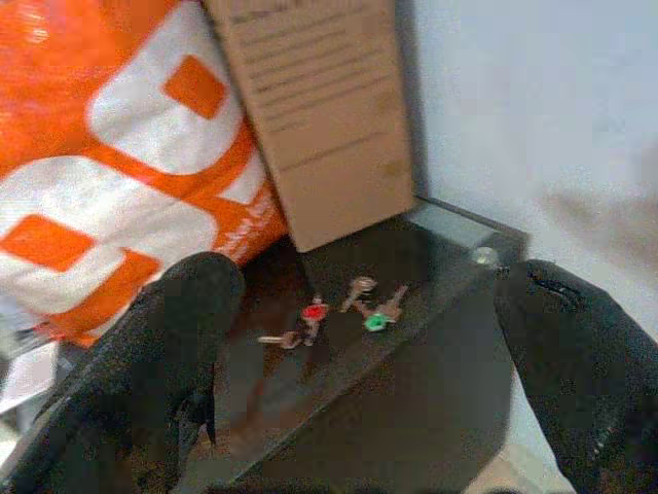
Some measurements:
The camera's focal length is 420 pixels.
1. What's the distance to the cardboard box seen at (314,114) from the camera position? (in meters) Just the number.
0.451
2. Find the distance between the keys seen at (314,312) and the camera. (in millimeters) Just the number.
450
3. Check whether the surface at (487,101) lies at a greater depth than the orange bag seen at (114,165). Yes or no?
yes
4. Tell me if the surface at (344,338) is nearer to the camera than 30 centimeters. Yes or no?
no
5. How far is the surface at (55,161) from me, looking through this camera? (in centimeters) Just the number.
36.0
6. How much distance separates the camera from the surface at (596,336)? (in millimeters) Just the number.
69
